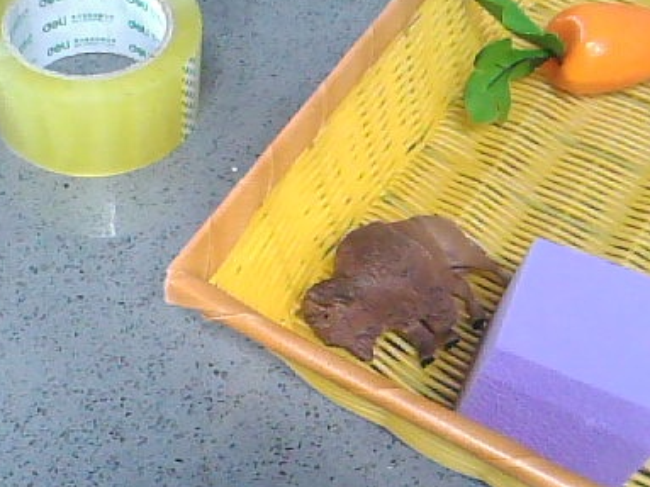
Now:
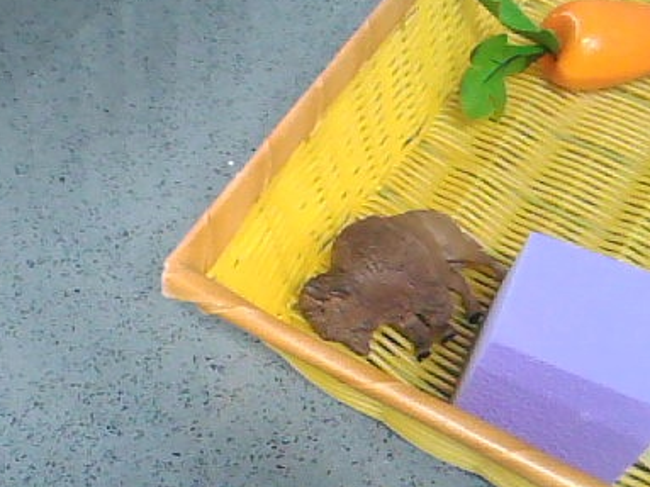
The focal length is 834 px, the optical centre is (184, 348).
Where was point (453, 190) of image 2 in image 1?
[458, 196]
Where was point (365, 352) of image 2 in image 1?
[369, 358]
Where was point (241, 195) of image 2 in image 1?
[244, 202]
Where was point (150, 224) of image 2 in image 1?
[153, 230]
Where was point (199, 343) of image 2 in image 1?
[202, 349]
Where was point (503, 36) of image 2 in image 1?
[507, 40]
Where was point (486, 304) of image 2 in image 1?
[490, 310]
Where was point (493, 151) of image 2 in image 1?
[497, 156]
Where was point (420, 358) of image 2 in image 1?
[423, 364]
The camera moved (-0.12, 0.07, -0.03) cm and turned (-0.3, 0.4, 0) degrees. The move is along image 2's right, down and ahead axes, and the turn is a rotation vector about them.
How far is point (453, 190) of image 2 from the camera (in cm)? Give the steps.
Same point in image 1: (458, 196)
Lens distortion: small
Corrected for the turn = (458, 196) rotated by (0.3, -0.4, 0) degrees = (452, 192)
Disparity in y = 192 - 190 = 2 px, too small to triangulate
Depth ≈ 39.8 cm
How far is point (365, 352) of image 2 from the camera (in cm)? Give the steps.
Same point in image 1: (369, 358)
Lens distortion: small
Corrected for the turn = (369, 358) rotated by (0.3, -0.4, 0) degrees = (363, 354)
Disparity in x = 363 - 365 = -2 px, too small to triangulate
Depth ≈ 33.8 cm
